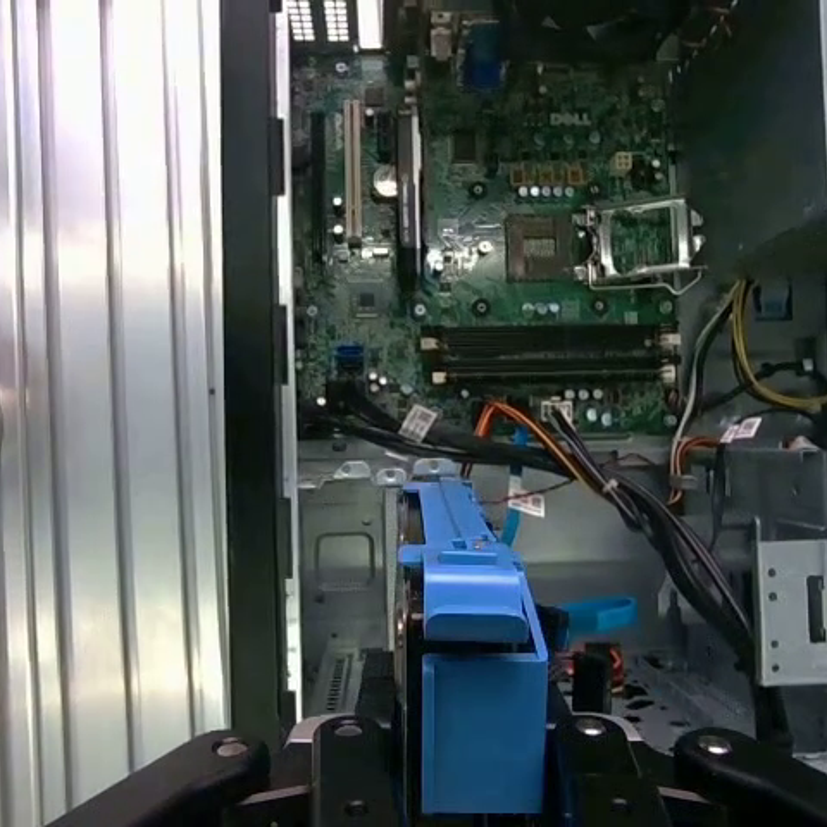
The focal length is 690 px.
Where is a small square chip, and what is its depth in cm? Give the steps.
Pixel: (538, 240)
Endpoints: (507, 249), (573, 246)
Size in the image = sqrt((573 - 507)**2 + (249 - 246)**2) = 66 px
Real size ~ 4.2 cm
Distance from the camera = focal length * real size / size in the image = 690 * 4.2 / 66 = 43.9 cm
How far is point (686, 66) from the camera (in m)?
0.427
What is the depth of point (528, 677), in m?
0.114
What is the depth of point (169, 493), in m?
0.434
